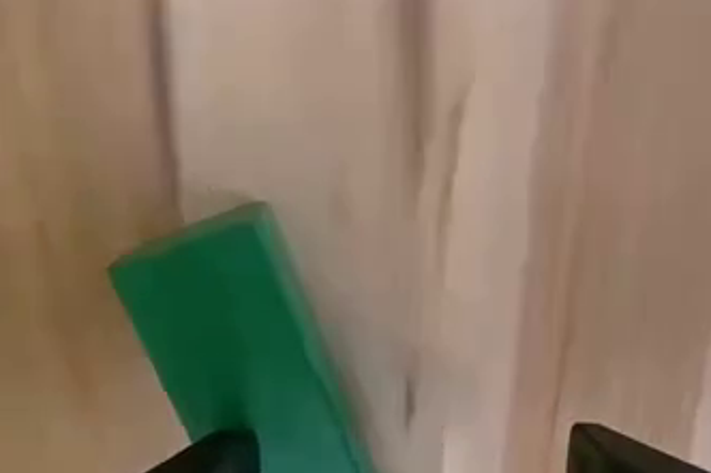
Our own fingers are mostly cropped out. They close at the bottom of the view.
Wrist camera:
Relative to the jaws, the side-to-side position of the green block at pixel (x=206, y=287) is 3.0 centimetres to the left.
